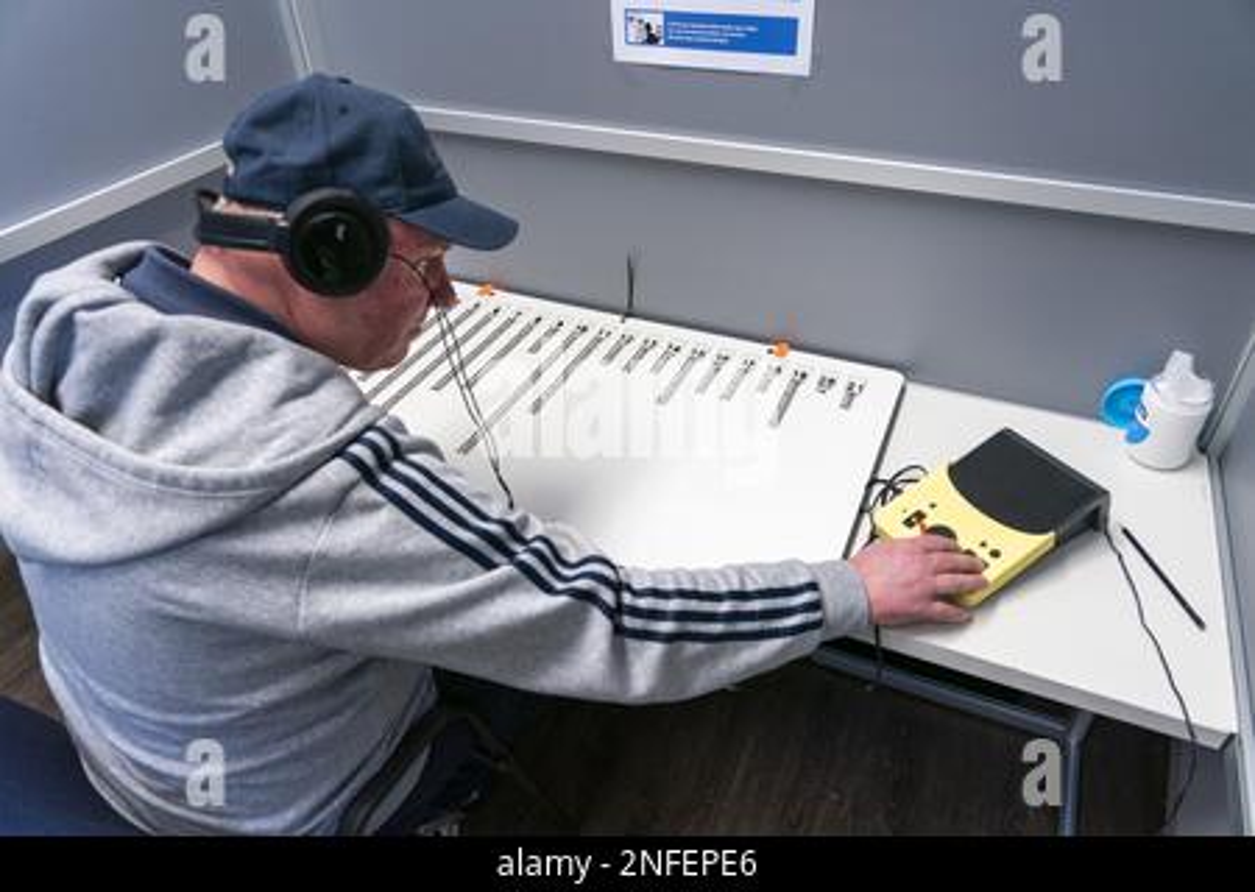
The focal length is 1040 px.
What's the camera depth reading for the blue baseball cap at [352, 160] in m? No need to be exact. About 0.94 metres from the camera.
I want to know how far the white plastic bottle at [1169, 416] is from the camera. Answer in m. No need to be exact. Estimated at 1.21 metres.
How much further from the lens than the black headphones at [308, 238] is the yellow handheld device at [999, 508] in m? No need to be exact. 0.26 metres more distance.
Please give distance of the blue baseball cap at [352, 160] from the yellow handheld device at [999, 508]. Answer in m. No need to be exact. They're about 0.76 metres apart.
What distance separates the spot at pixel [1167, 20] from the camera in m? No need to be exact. Looks like 1.08 metres.
